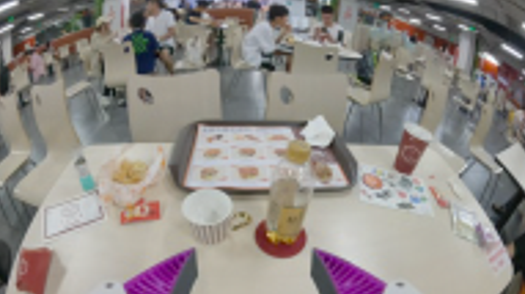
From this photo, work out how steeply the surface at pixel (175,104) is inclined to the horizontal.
74 deg.

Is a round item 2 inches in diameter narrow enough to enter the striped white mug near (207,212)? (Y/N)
Y.

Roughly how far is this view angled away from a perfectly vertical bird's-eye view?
57 deg.

